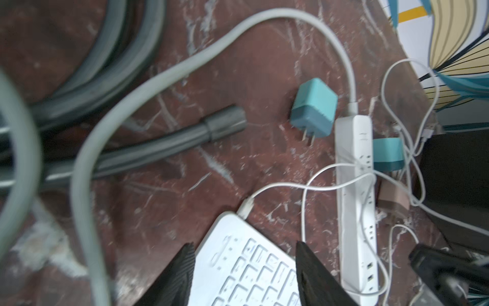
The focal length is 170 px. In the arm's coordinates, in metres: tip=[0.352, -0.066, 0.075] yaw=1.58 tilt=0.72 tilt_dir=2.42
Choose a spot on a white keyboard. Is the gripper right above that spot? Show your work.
White keyboard: at (245, 271)
Spot straight below the gripper: (209, 219)
Offset right in the picture ~ 0.032 m
Offset up in the picture ~ -0.048 m
Picture right, in the arm's axes = (cos(yaw), sin(yaw)) = (cos(1.58), sin(1.58)) = (-0.009, 1.000)
Picture up, in the arm's axes = (-sin(yaw), cos(yaw)) = (-1.000, -0.009)
Move = offset right * picture right + offset up * picture up = 0.032 * (-0.009, 1.000) + (-0.048) * (-1.000, -0.009) = (0.048, 0.032) m
New position = tip + move = (0.352, -0.066) + (0.048, 0.032) = (0.400, -0.034) m
Distance to move = sqrt(0.048**2 + 0.032**2) = 0.058 m
Lined up (within 0.02 m)? 0.058 >= 0.02, so no
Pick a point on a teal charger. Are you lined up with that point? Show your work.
Teal charger: at (313, 112)
Spot straight below the gripper: (209, 219)
Offset right in the picture ~ 0.094 m
Offset up in the picture ~ 0.090 m
Picture right, in the arm's axes = (cos(yaw), sin(yaw)) = (cos(1.58), sin(1.58)) = (-0.009, 1.000)
Picture up, in the arm's axes = (-sin(yaw), cos(yaw)) = (-1.000, -0.009)
Move = offset right * picture right + offset up * picture up = 0.094 * (-0.009, 1.000) + 0.090 * (-1.000, -0.009) = (-0.091, 0.093) m
New position = tip + move = (0.352, -0.066) + (-0.091, 0.093) = (0.261, 0.027) m
Distance to move = sqrt((-0.091)**2 + 0.093**2) = 0.130 m
Lined up (within 0.02 m)? 0.130 >= 0.02, so no
